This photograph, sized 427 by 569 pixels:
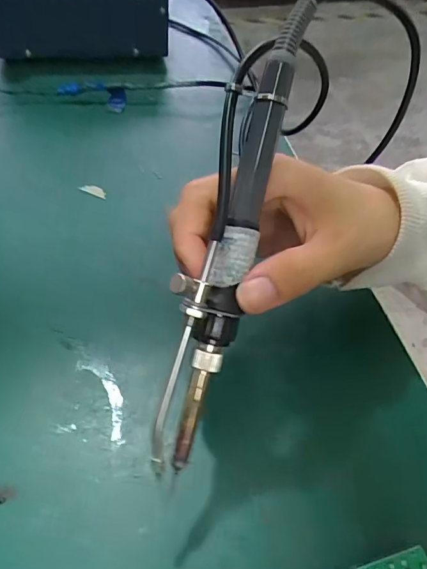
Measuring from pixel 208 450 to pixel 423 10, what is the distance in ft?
5.524

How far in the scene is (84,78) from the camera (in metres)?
0.442

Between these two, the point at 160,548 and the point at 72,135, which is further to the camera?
the point at 72,135

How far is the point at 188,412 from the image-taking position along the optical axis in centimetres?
19.3

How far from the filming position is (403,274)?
0.245 metres

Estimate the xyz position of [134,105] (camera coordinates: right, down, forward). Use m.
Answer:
(-0.076, -0.172, 0.439)

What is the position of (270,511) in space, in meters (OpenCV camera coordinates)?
(0.029, 0.113, 0.230)

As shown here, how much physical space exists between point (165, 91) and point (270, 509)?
14.63 inches

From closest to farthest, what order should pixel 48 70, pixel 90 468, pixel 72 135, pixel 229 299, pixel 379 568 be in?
pixel 229 299
pixel 379 568
pixel 90 468
pixel 72 135
pixel 48 70

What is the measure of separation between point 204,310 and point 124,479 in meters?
0.116

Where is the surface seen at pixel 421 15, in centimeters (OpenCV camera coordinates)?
(66.4, -85.9, 145.7)

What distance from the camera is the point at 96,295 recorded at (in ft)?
0.982

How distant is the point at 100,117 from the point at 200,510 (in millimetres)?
352

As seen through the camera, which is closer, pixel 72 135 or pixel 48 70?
pixel 72 135

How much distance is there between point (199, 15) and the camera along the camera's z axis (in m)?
0.547

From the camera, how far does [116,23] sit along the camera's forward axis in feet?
1.357

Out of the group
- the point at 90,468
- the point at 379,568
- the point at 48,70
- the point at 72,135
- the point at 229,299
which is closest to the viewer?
the point at 229,299

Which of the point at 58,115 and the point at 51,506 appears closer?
the point at 51,506

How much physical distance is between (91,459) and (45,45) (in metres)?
0.408

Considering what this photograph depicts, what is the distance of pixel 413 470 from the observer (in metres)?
0.249

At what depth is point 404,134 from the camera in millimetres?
1780

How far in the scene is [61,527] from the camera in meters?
0.221

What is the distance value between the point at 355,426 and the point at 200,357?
0.124 m
